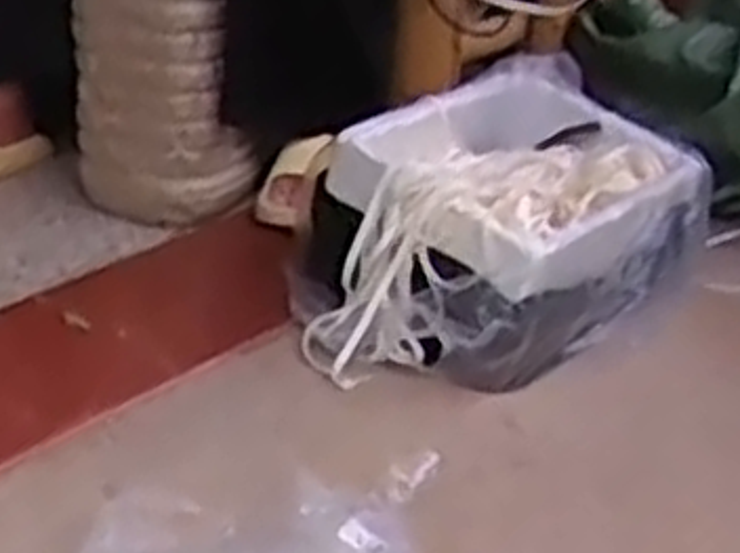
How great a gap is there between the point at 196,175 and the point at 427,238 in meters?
0.284

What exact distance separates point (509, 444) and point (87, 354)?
15.14 inches

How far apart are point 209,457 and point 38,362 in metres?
0.184

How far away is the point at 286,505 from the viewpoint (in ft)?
3.461

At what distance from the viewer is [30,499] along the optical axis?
3.757 feet

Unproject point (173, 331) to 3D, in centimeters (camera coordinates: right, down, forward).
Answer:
(-18.1, 5.0, 135.5)

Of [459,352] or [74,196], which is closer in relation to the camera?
[459,352]

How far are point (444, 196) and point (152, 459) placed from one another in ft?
1.183

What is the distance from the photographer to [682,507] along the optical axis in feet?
4.470

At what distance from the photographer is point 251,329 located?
4.528 ft

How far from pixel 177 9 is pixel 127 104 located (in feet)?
0.367

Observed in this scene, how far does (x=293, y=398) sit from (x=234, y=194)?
0.323 meters

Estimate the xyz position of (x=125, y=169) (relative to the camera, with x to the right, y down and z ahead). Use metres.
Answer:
(-0.252, -0.110, 1.522)

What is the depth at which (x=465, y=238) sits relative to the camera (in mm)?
1314

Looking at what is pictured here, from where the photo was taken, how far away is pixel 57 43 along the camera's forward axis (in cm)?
152.2

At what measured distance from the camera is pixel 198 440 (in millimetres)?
1237

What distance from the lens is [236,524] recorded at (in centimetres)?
105.1

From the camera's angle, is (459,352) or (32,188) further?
(32,188)

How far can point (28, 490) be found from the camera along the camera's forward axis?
1.150m

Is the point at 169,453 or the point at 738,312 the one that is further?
the point at 738,312

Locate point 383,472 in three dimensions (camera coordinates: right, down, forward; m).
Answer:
(0.011, 0.163, 1.222)
